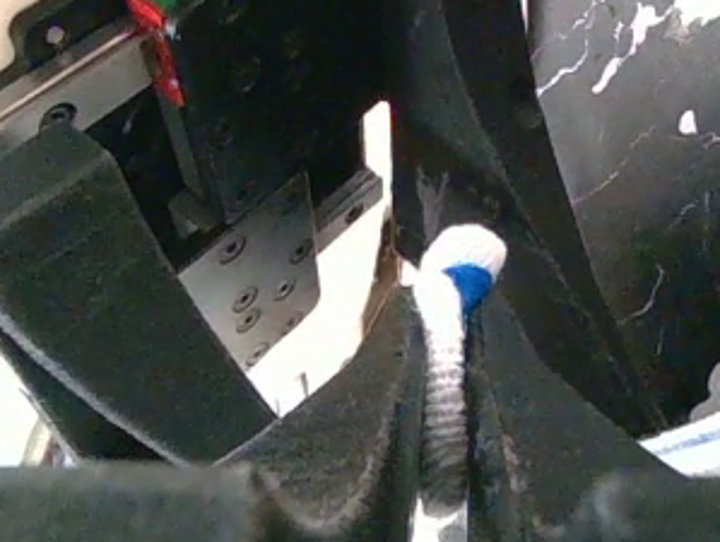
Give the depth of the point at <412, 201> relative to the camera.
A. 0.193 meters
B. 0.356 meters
A
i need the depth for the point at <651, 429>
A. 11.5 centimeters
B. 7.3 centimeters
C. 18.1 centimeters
C
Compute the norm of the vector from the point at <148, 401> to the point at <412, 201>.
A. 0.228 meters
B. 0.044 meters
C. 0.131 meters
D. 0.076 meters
D
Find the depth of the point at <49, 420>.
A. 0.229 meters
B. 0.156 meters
B
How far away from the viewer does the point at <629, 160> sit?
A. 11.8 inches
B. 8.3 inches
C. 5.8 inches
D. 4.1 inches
B
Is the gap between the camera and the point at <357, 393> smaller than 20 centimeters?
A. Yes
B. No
A
